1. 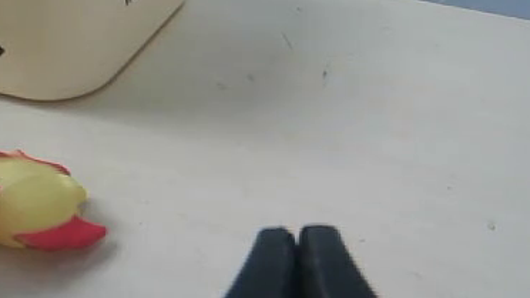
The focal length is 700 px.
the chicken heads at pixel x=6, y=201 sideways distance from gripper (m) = left: 0.132
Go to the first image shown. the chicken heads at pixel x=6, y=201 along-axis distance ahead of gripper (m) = 0.188
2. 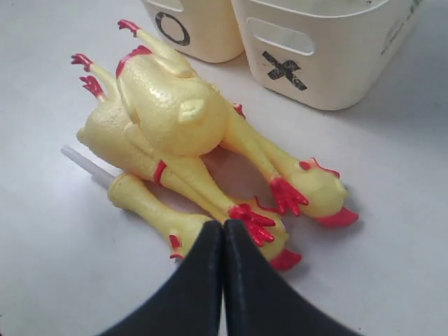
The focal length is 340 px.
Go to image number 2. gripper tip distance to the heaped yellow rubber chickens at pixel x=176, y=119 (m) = 0.182
